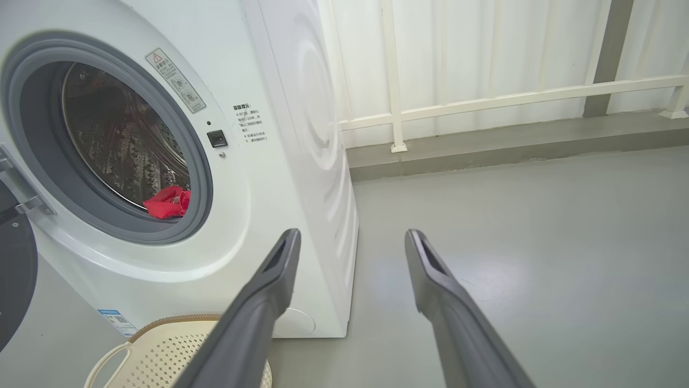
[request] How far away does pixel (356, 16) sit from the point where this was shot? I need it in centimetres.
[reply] 104.0 cm
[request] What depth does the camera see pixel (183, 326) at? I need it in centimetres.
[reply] 55.0 cm
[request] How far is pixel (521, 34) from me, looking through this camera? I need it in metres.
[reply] 1.034 m
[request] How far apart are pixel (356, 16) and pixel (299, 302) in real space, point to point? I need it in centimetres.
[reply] 110.7 cm
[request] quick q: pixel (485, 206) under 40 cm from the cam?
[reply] no
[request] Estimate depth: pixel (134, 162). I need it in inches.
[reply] 27.8 in
